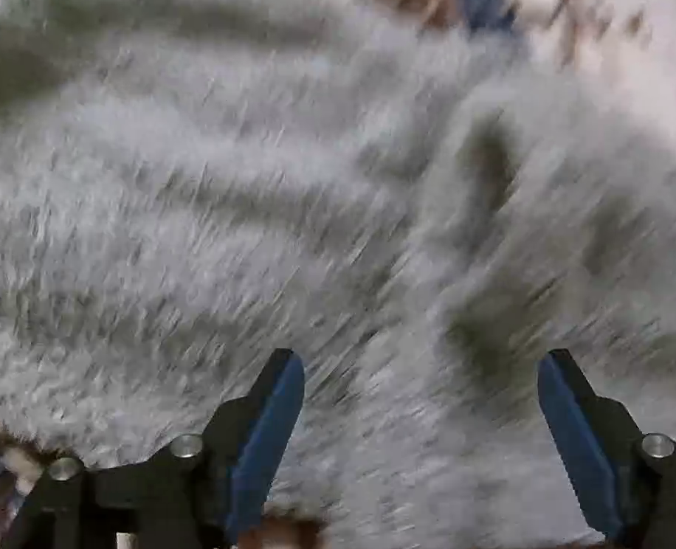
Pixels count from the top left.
What depth does the camera see pixel (x=245, y=52) at? Answer in a sentence. -> The camera is 18 cm from pixel (x=245, y=52).
Next, the distance between pixel (x=224, y=392) and pixel (x=627, y=471). Tell me briefly. -> Around 17 cm, point to point.
Please tell me the depth of pixel (x=148, y=308) as seen from the camera. Answer in a sentence. -> It's 18 cm away.
So how far is pixel (x=114, y=42) from pixel (x=245, y=52)? Tell me briefly. -> roughly 6 cm
Which is the far one, pixel (x=627, y=471) or pixel (x=114, y=42)? Answer in a sentence. -> Pixel (x=114, y=42) is the more distant one.
